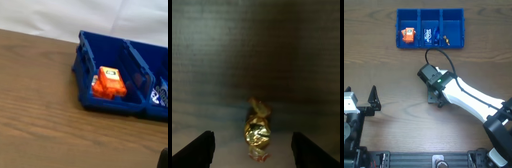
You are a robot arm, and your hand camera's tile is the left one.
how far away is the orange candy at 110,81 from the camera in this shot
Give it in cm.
42.1 cm

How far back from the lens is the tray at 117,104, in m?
0.400 m

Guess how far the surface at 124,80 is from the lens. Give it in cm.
47.5 cm

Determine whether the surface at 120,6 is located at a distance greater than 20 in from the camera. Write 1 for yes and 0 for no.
1

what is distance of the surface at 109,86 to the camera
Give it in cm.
41.0 cm

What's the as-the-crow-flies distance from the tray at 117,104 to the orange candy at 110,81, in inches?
1.7 in

